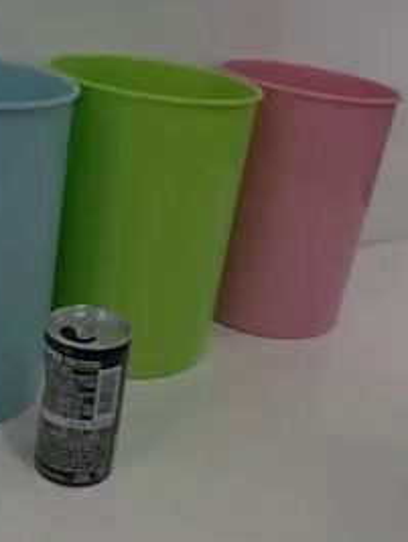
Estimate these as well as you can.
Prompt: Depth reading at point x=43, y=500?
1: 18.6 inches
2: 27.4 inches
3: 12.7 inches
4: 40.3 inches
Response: 1

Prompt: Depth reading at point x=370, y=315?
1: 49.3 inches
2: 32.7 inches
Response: 2

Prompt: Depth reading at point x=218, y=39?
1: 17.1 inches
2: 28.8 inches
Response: 2

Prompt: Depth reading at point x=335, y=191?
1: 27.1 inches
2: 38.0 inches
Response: 1

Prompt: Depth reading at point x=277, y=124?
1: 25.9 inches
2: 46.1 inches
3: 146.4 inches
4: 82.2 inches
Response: 1

